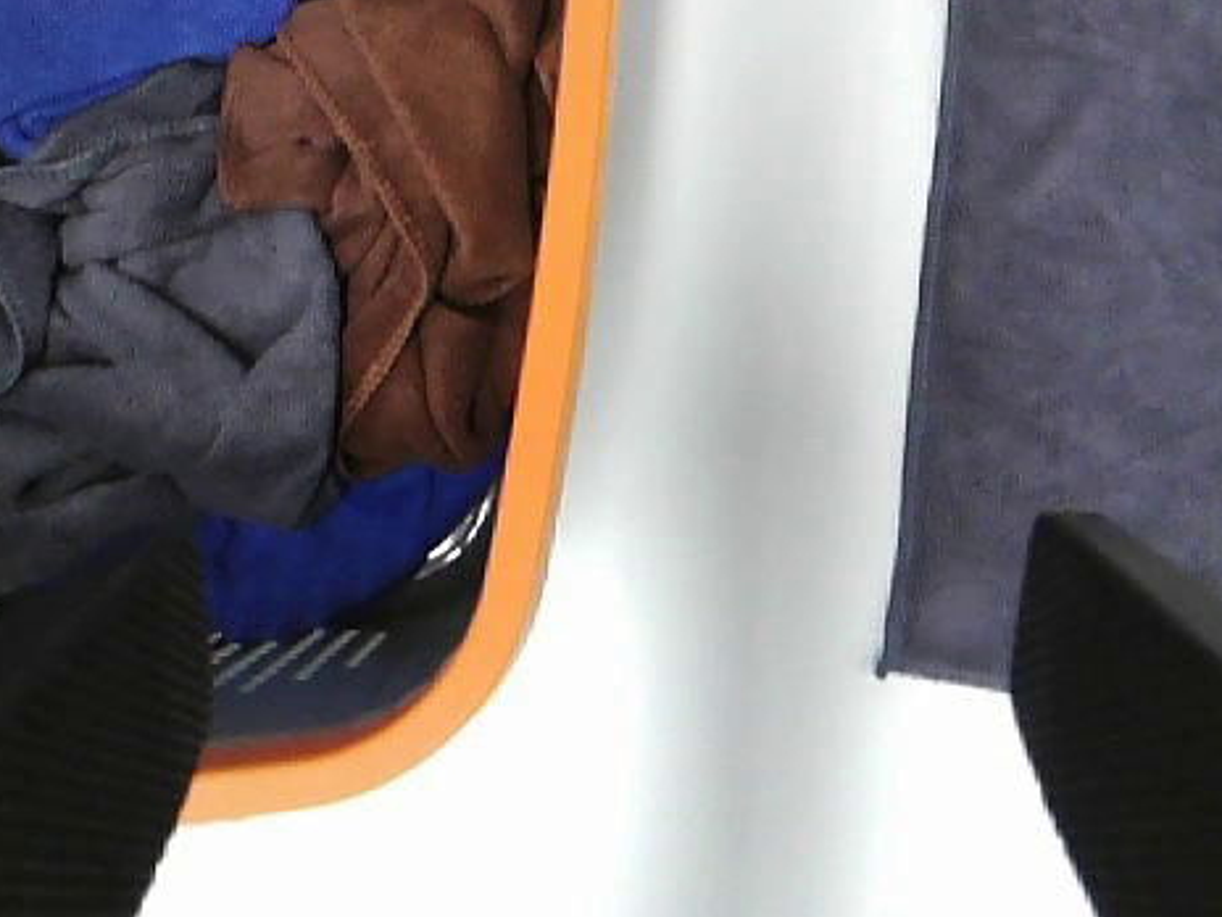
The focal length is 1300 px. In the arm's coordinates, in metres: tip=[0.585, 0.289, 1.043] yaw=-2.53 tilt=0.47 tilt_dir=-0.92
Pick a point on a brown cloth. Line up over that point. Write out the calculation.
Brown cloth: at (393, 114)
Where the gripper would land: (601, 465)
Offset right in the picture ≈ -0.060 m
Offset up in the picture ≈ 0.101 m
Picture right, in the arm's axes = (cos(yaw), sin(yaw)) = (cos(-2.53), sin(-2.53)) = (-0.819, -0.574)
Picture up, in the arm's axes = (-sin(yaw), cos(yaw)) = (0.574, -0.819)
Move = offset right × picture right + offset up × picture up = -0.060 × (-0.819, -0.574) + 0.101 × (0.574, -0.819) = (0.107, -0.048) m
New position = tip + move = (0.585, 0.289) + (0.107, -0.048) = (0.692, 0.241) m
Length of the move = √(0.107² + (-0.048)²) = 0.117 m
Lined up already (within 0.02 m)? 0.117 ≥ 0.02, so no
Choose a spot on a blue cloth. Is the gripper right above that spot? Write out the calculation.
Blue cloth: at (277, 583)
Where the gripper would land: (601, 465)
Offset right in the picture ≈ -0.090 m
Offset up in the picture ≈ -0.031 m
Picture right, in the arm's axes = (cos(yaw), sin(yaw)) = (cos(-2.53), sin(-2.53)) = (-0.819, -0.574)
Picture up, in the arm's axes = (-sin(yaw), cos(yaw)) = (0.574, -0.819)
Move = offset right × picture right + offset up × picture up = -0.090 × (-0.819, -0.574) + (-0.031) × (0.574, -0.819) = (0.056, 0.077) m
New position = tip + move = (0.585, 0.289) + (0.056, 0.077) = (0.641, 0.366) m
Length of the move = √(0.056² + 0.077²) = 0.095 m
Lined up (within 0.02 m)? 0.095 ≥ 0.02, so no
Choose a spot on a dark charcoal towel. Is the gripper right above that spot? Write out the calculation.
Dark charcoal towel: at (1189, 312)
Where the gripper would land: (601, 465)
Offset right in the picture ≈ 0.198 m
Offset up in the picture ≈ 0.056 m
Picture right, in the arm's axes = (cos(yaw), sin(yaw)) = (cos(-2.53), sin(-2.53)) = (-0.819, -0.574)
Picture up, in the arm's axes = (-sin(yaw), cos(yaw)) = (0.574, -0.819)
Move = offset right × picture right + offset up × picture up = 0.198 × (-0.819, -0.574) + 0.056 × (0.574, -0.819) = (-0.130, -0.160) m
New position = tip + move = (0.585, 0.289) + (-0.130, -0.160) = (0.455, 0.129) m
Length of the move = √((-0.130)² + (-0.160)²) = 0.206 m
Lined up (within 0.02 m)? 0.206 ≥ 0.02, so no
